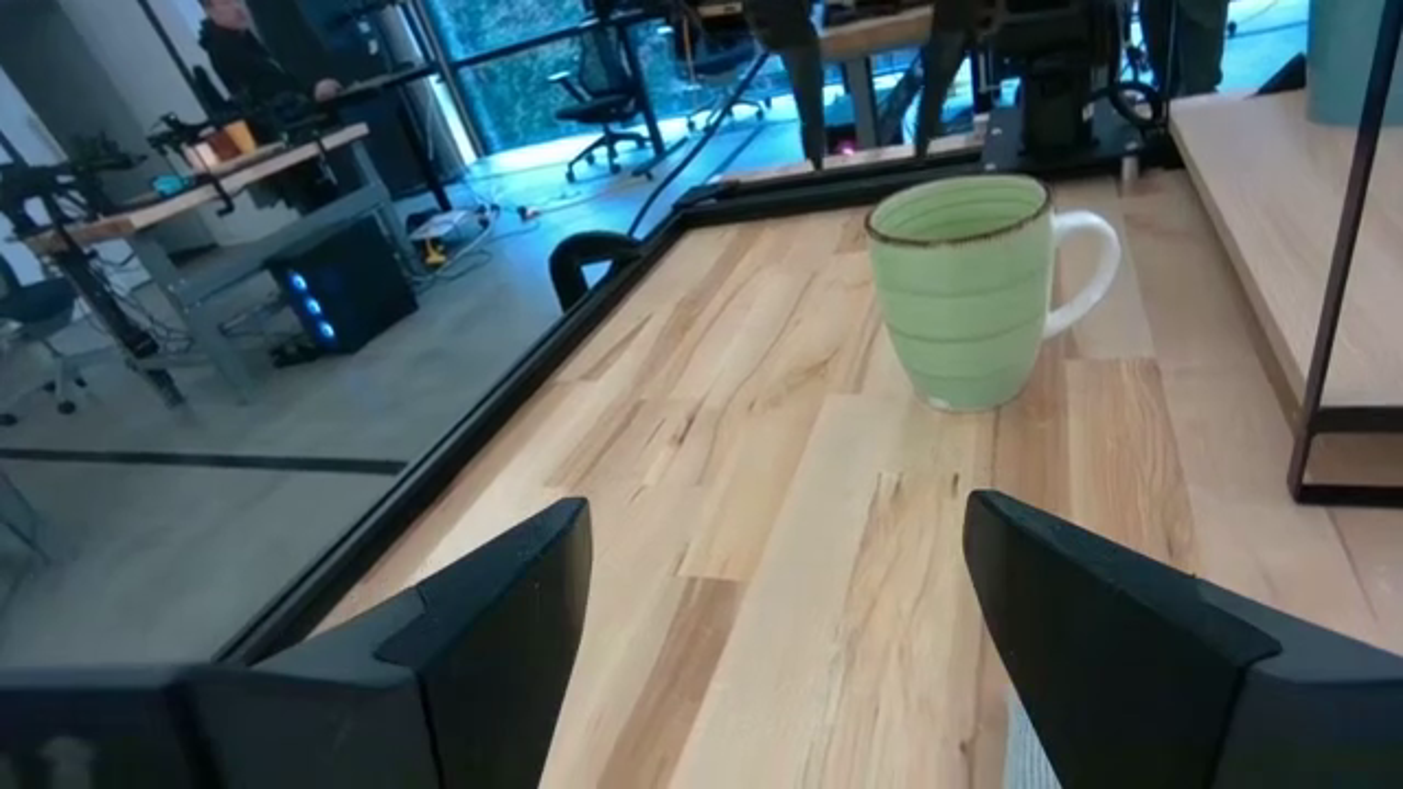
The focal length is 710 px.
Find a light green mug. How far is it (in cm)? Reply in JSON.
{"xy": [991, 296], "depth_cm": 32.2}
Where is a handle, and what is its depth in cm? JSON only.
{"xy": [1079, 303], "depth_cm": 37.6}
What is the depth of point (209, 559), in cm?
204.4
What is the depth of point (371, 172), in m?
3.48
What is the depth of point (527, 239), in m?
4.04
